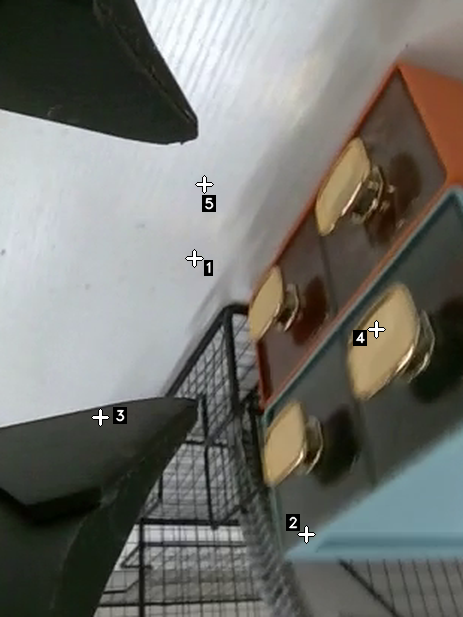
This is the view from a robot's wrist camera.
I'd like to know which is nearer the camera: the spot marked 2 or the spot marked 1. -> spot marked 2
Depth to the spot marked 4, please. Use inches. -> 7.3
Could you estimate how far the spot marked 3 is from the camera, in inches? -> 4.8
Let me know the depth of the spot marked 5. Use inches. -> 10.7
